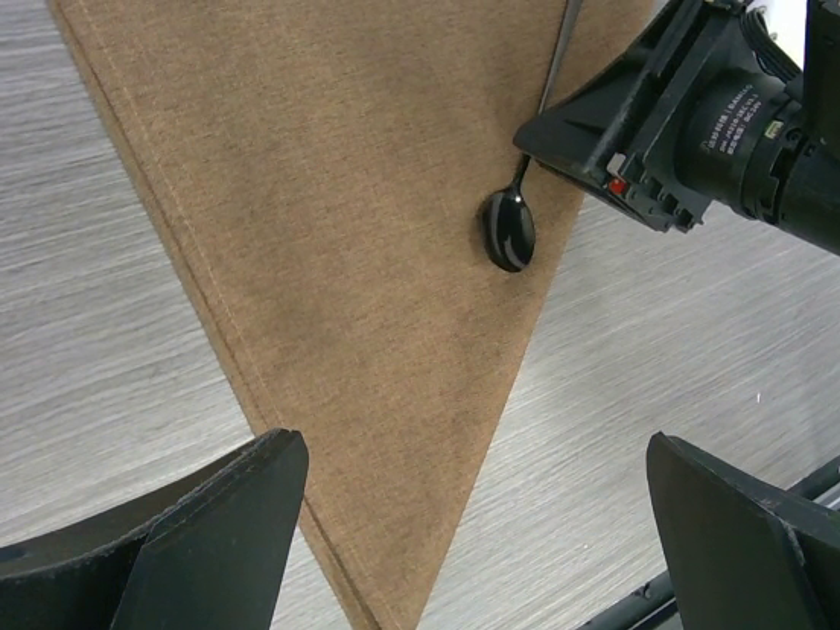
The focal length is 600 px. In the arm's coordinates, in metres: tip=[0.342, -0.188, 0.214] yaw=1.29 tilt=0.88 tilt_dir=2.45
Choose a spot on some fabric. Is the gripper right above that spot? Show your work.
Fabric: pixel (315, 148)
Where the gripper would land: (320, 369)
Offset right in the image ≈ 0.000 m
Offset up in the image ≈ 0.116 m
Image right, in the arm's axes = (cos(yaw), sin(yaw)) = (cos(1.29), sin(1.29)) = (0.277, 0.961)
Image up, in the arm's axes = (-sin(yaw), cos(yaw)) = (-0.961, 0.277)
Move = offset right * image right + offset up * image up = 0.000 * (0.277, 0.961) + 0.116 * (-0.961, 0.277) = (-0.111, 0.032) m
New position = tip + move = (0.342, -0.188) + (-0.111, 0.032) = (0.231, -0.156) m
Length of the move = sqrt((-0.111)^2 + 0.032^2) = 0.116 m
Lined up (within 0.02 m)? 0.116 >= 0.02, so no
